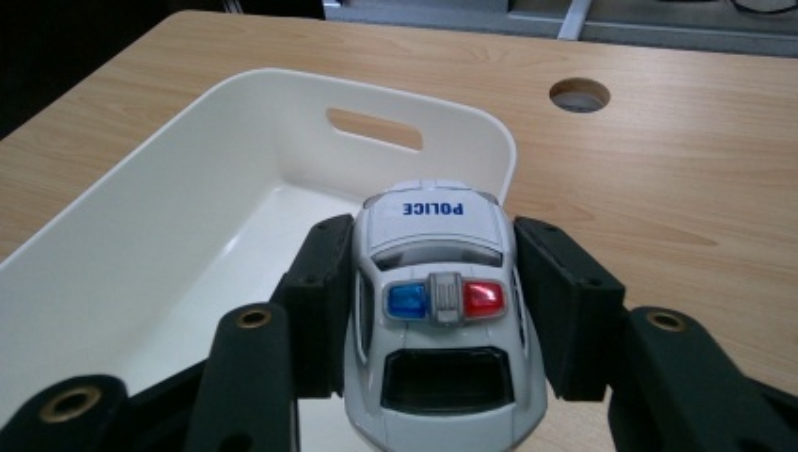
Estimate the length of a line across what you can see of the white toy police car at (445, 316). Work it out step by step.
Physical size ≈ 3.7 cm
Edge pixels: (352, 316), (529, 316)
Size in the image = 529 − 352 = 177 px
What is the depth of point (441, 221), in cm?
8.9
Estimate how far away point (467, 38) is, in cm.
42.8
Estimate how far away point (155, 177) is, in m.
0.245
